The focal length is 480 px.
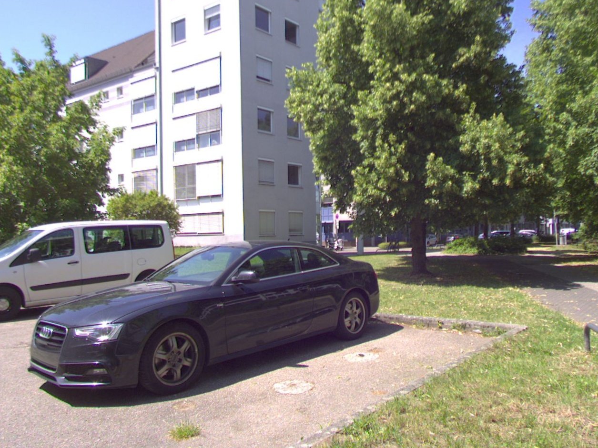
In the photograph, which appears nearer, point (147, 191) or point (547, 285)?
point (547, 285)

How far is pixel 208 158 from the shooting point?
2906 cm

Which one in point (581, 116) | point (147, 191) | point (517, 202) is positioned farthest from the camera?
point (147, 191)

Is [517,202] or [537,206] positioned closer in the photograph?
[517,202]

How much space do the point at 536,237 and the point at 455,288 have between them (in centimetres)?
4920

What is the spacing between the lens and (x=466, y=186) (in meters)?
11.6

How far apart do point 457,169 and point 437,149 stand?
101cm

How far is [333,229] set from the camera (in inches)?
2204

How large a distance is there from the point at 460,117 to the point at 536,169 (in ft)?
7.88

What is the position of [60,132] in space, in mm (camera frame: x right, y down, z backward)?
(-8215, -3081, -16500)

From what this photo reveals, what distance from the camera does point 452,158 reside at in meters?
12.3

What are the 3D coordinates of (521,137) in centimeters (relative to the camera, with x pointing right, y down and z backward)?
(594, -223, -1257)

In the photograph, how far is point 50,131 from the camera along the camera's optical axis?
16.8 m

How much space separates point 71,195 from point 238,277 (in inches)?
573

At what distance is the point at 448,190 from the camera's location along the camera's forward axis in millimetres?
11839

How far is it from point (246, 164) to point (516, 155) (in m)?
18.8

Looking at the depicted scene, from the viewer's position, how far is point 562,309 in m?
8.66

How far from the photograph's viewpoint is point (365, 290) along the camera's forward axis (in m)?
6.69

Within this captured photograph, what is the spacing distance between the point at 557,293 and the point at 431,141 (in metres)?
4.84

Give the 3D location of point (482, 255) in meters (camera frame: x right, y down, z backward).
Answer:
(10.59, 1.75, -27.21)

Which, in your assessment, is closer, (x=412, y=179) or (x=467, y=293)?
(x=467, y=293)

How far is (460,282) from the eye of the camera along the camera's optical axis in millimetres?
13829

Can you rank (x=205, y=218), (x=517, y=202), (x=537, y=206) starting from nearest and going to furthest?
(x=517, y=202)
(x=537, y=206)
(x=205, y=218)
